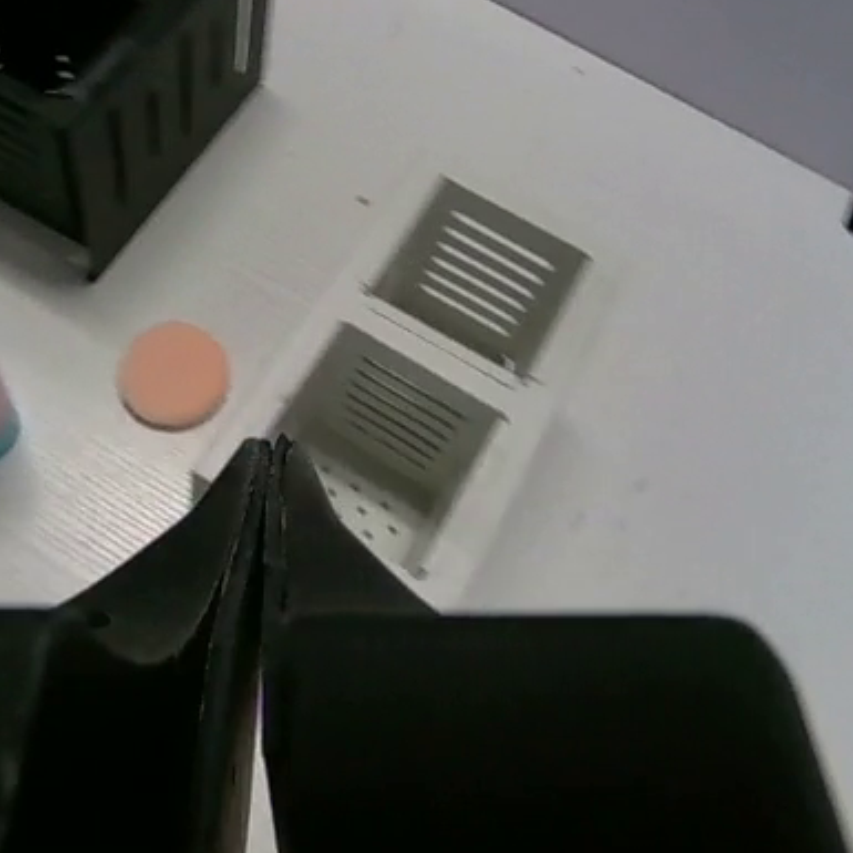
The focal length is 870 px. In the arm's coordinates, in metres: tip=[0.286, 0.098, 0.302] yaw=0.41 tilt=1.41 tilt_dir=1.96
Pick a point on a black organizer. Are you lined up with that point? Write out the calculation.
Black organizer: at (140, 49)
Going straight down, the gripper lands at: (217, 706)
Gap right in the image: about -0.056 m
Gap up in the image: about 0.270 m
Image right, in the arm's axes = (cos(yaw), sin(yaw)) = (cos(0.41), sin(0.41)) = (0.917, 0.399)
Image up, in the arm's axes = (-sin(yaw), cos(yaw)) = (-0.399, 0.917)
Move = gap right * image right + gap up * image up = -0.056 * (0.917, 0.399) + 0.270 * (-0.399, 0.917) = (-0.159, 0.225) m
Goal = tip + move = (0.286, 0.098) + (-0.159, 0.225) = (0.127, 0.323) m
Length of the move = sqrt((-0.159)^2 + 0.225^2) = 0.276 m
Lined up (within 0.02 m)? 0.276 >= 0.02, so no
